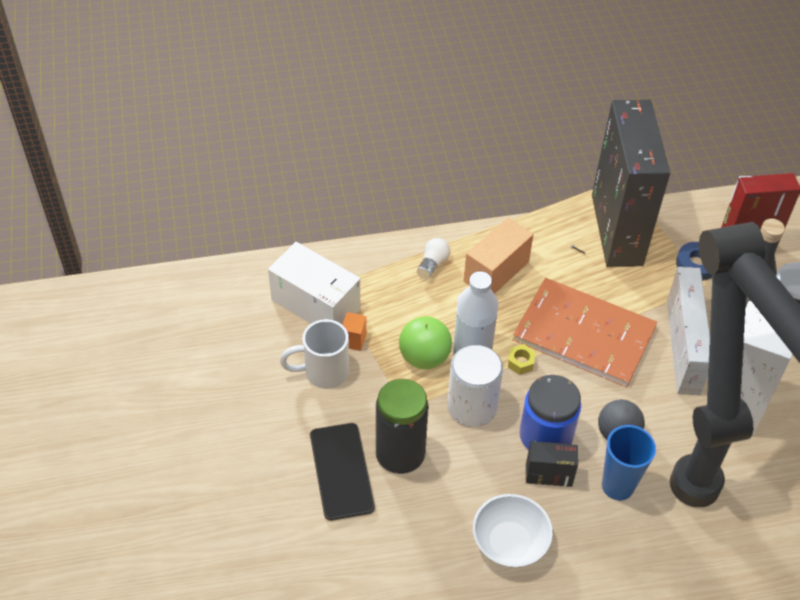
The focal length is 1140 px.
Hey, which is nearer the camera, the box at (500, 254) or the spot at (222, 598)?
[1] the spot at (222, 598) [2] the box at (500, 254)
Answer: 1
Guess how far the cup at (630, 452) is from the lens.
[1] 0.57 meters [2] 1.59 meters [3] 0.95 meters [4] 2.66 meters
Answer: 2
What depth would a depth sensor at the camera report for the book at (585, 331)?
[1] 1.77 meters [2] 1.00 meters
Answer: 1
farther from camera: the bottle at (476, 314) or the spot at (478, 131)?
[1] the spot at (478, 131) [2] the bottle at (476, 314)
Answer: 1
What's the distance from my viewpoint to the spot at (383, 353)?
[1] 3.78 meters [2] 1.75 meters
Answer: 2
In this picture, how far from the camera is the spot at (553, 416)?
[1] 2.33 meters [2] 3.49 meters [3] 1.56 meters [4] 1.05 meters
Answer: 3
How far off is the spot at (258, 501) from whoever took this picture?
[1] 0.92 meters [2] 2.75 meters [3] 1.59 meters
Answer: 3
